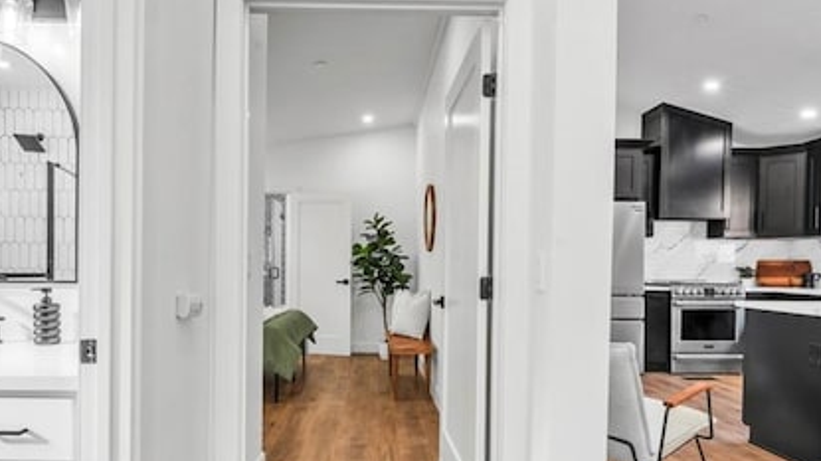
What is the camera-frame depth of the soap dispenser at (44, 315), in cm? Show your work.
Edge pixels: (46, 287), (46, 344)
Actual size across the line of sight ≈ 18.9 cm
Apparent size = 344 - 287 = 57 px
Focal length ≈ 570 px
Depth = focal length × actual size / apparent size = 570 × 18.9 / 57 = 189.0 cm
